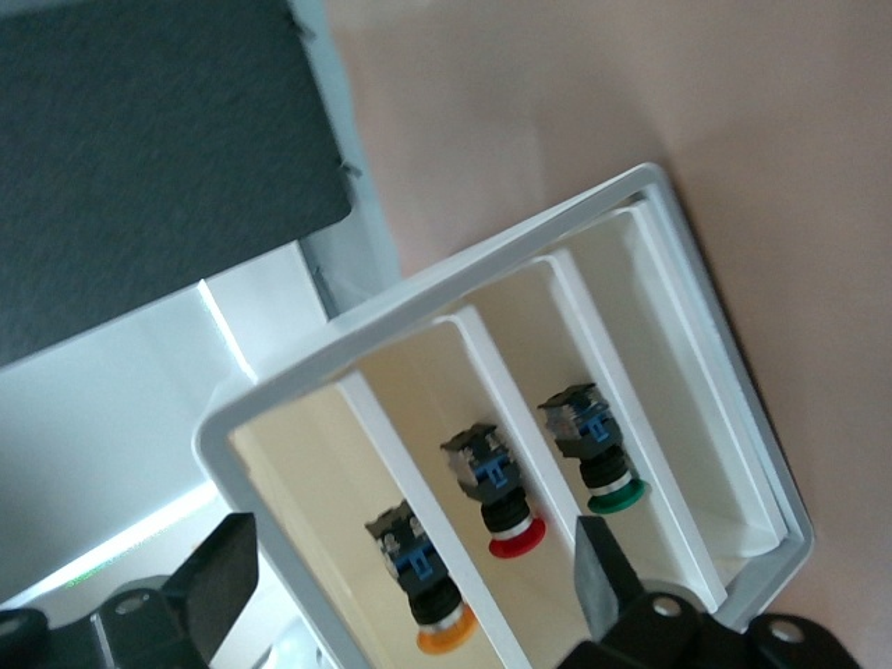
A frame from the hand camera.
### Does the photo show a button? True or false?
True

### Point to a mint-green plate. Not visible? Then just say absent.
absent

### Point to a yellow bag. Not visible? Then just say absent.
absent

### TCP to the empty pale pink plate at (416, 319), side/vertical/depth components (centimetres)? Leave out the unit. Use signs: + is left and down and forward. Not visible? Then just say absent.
absent

